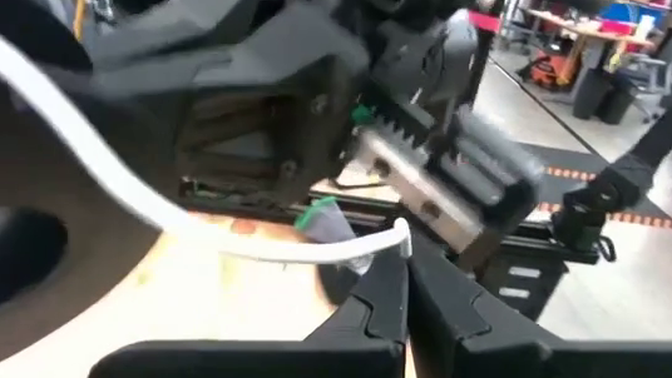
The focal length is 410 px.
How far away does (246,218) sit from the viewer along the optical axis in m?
0.571

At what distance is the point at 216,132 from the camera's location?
0.115 meters

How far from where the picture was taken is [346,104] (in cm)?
12.2

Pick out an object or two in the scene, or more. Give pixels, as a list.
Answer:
- cord (271, 250)

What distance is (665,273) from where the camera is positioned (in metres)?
1.836

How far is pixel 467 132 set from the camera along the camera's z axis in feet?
0.382

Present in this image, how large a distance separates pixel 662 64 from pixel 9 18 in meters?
4.876

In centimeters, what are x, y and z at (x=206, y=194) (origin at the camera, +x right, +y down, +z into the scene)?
(-17.9, 0.8, 57.6)

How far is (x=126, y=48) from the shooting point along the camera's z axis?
0.098m

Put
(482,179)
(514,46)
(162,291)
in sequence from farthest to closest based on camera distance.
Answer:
(514,46)
(162,291)
(482,179)

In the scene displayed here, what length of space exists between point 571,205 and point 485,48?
285 millimetres

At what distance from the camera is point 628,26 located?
360.1cm

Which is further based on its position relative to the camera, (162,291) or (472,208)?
(162,291)

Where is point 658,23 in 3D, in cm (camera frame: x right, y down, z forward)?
(304.1, -156.6, 360.3)

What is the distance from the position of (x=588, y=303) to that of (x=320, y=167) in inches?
72.74

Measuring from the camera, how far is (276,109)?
0.123 meters

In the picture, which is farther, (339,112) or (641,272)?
(641,272)
